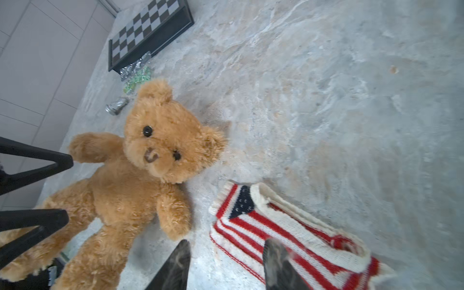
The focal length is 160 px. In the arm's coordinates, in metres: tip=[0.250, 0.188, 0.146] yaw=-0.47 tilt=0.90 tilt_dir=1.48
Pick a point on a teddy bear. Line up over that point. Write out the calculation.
Teddy bear: pixel (166, 148)
Going straight down, the gripper lands at: (263, 233)
Offset right in the image ≈ -0.100 m
Offset up in the image ≈ 0.096 m
Image right, in the arm's axes = (cos(yaw), sin(yaw)) = (cos(-0.47), sin(-0.47)) = (0.892, -0.453)
Image up, in the arm's axes = (-sin(yaw), cos(yaw)) = (0.453, 0.892)
Move = offset right · image right + offset up · image up = -0.100 · (0.892, -0.453) + 0.096 · (0.453, 0.892) = (-0.046, 0.131) m
New position = tip + move = (0.250, 0.188) + (-0.046, 0.131) = (0.204, 0.319) m
Length of the move = √((-0.046)² + 0.131²) = 0.139 m
Already lined up (within 0.02 m)? 0.139 ≥ 0.02, so no
